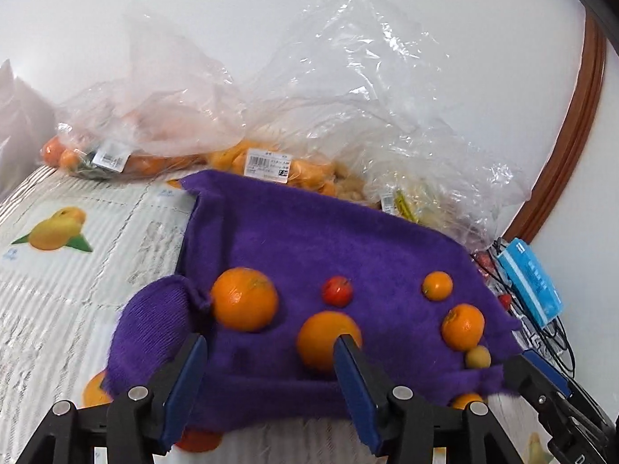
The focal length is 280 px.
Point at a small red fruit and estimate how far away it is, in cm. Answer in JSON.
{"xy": [337, 291], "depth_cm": 20.5}
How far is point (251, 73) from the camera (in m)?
0.321
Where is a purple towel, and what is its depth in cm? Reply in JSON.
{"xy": [303, 238], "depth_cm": 26.8}
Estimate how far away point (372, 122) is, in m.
0.263
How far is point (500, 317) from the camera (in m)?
0.221
